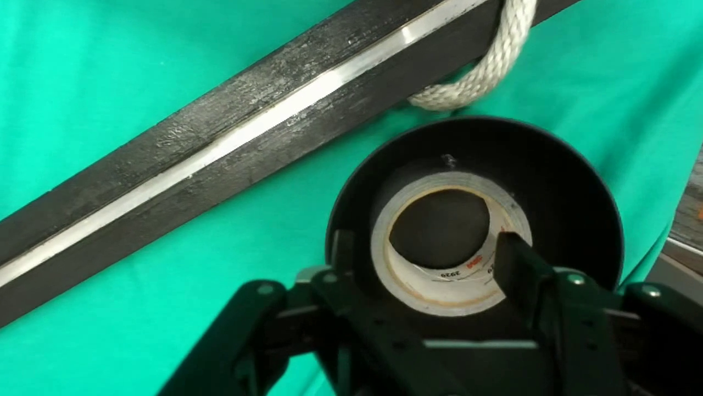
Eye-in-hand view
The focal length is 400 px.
Need depth of the long black rod at column 181, row 135 from the camera. 10.6 inches
What's the distance from my viewpoint to the spot at pixel column 206, row 253? 12.0 inches
In this picture, how far from the camera is the gray tape at column 428, row 286? 11.0 inches
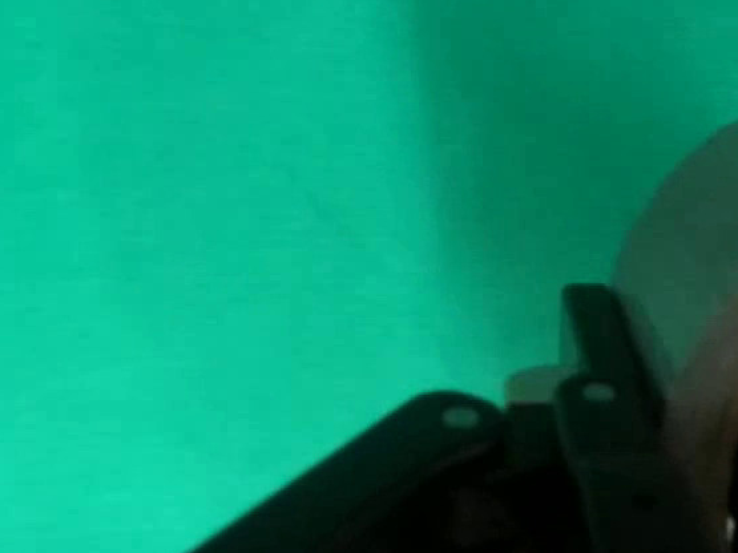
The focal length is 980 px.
Need depth of the spot at pixel column 325, row 447 from the camera. 10.1 inches
What's the distance from my viewpoint to the spot at pixel column 11, row 148? 9.4 inches
In this picture, how far from the camera is the spot at pixel column 334, row 301? 9.6 inches
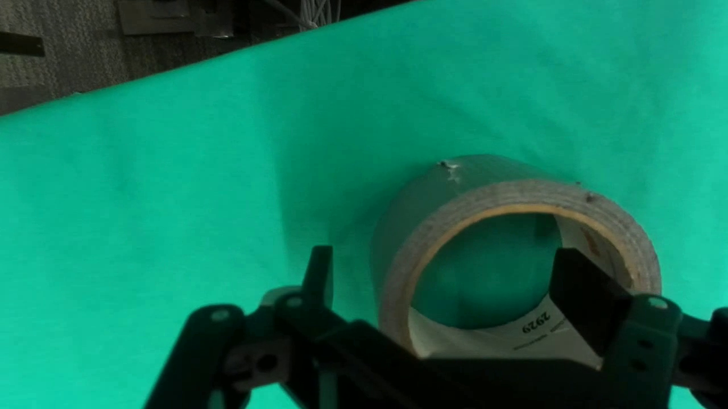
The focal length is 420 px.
Need depth of the tape at column 406, row 267 from the camera. 5.4 inches
What's the distance from my viewpoint to the spot at pixel column 115, row 265? 7.5 inches
In this picture, how far from the camera is the spot at pixel column 94, row 44? 42.8 inches
